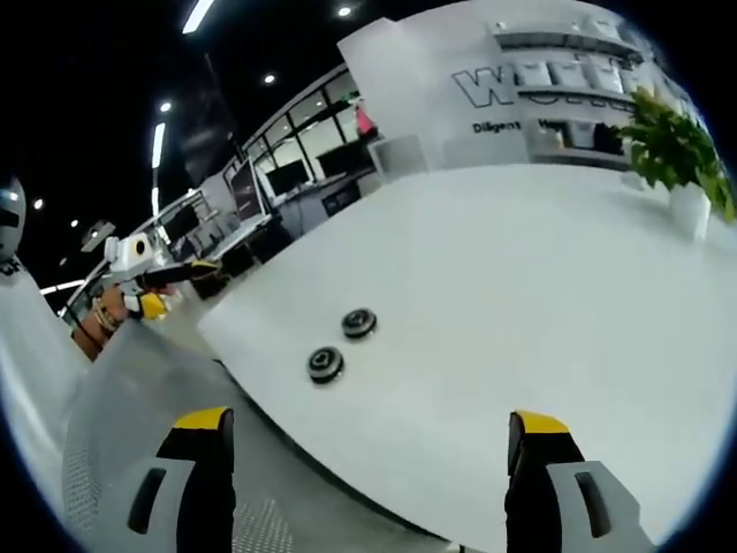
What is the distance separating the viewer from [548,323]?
20.6cm

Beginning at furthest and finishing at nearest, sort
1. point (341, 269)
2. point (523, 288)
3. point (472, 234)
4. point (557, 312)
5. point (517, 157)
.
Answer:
point (517, 157) > point (341, 269) > point (472, 234) > point (523, 288) > point (557, 312)

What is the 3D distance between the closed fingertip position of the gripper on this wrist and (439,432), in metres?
0.08

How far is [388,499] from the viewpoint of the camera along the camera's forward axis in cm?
13.3

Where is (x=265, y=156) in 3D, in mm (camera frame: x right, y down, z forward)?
(-2163, -2816, 4059)

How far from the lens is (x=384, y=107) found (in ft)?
6.61

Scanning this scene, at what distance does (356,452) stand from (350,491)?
1.47 inches

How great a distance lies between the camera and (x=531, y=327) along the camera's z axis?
212 millimetres

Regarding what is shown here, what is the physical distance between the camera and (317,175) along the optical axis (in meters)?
3.90

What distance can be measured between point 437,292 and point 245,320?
0.36 metres

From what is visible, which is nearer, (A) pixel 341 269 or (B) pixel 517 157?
(A) pixel 341 269

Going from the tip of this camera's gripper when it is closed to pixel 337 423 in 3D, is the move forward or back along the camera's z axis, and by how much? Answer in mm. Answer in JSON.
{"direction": "forward", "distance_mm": 79}

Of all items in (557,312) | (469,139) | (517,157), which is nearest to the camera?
(557,312)

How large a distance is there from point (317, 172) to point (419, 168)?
2.72 meters

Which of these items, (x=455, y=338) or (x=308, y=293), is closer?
(x=455, y=338)

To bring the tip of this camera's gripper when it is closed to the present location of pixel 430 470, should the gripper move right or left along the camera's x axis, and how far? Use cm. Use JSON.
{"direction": "right", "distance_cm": 4.0}

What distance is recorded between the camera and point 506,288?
0.27 m

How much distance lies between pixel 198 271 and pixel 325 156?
11.983 ft

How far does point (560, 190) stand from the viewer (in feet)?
1.54

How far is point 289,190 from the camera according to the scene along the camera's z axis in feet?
8.64

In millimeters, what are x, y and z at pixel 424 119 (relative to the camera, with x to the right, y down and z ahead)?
(538, -1778, 1972)

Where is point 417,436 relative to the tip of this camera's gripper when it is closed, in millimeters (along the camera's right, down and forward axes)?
(33, 54, 46)

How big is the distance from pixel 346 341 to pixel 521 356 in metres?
0.20

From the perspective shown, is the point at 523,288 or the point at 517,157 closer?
the point at 523,288

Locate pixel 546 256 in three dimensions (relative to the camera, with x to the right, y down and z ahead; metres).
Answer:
(0.259, -0.056, 0.290)

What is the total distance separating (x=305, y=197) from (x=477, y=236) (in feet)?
7.17

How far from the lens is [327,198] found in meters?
2.20
